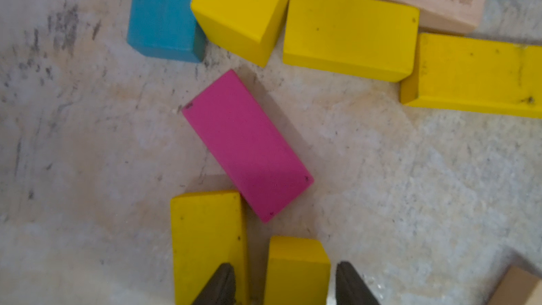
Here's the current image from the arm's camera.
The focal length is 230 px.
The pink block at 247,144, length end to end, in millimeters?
59 mm.
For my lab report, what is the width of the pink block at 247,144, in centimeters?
2.8 cm.
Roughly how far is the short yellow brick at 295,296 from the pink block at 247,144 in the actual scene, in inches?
2.3 in.
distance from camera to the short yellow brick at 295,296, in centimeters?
8.9 cm.
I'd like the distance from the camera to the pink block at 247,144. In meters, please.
0.099 m.
